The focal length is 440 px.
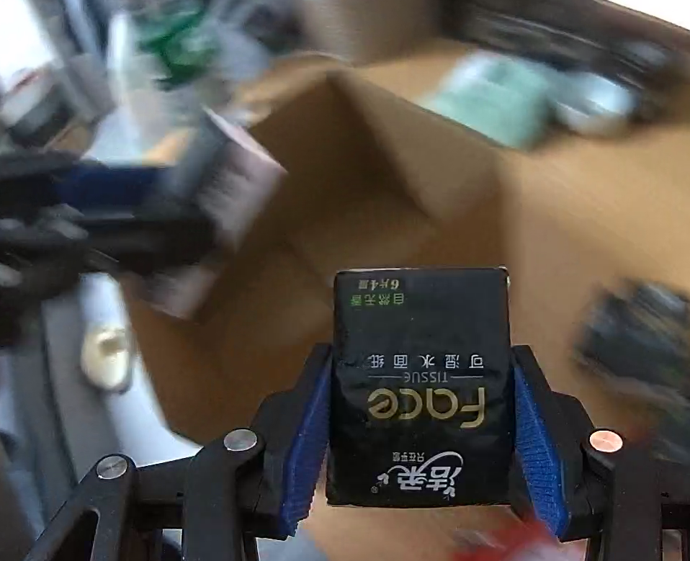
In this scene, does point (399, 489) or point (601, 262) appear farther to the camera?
point (601, 262)

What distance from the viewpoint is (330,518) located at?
24.6cm

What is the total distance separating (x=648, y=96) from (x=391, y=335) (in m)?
0.374

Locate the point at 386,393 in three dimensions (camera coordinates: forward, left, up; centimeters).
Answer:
(10.7, -1.0, -2.8)

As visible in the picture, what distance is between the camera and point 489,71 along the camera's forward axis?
1.286ft

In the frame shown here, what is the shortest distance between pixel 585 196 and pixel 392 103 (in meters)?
0.178

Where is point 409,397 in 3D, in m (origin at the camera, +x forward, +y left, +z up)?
(0.105, -0.015, -0.029)

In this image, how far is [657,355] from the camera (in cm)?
19.3

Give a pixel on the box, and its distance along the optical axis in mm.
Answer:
(376, 168), 359 mm

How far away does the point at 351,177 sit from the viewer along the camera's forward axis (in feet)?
1.189

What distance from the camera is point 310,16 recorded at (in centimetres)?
51.5

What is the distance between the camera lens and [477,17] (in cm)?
43.5

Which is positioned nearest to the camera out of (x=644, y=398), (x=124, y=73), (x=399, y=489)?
(x=399, y=489)

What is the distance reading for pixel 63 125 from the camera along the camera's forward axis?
2.379 m

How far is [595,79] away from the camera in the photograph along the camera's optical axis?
34.2 centimetres

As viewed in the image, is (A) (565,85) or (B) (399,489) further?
(A) (565,85)

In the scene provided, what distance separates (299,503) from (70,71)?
121.08 inches

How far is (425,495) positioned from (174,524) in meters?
0.060
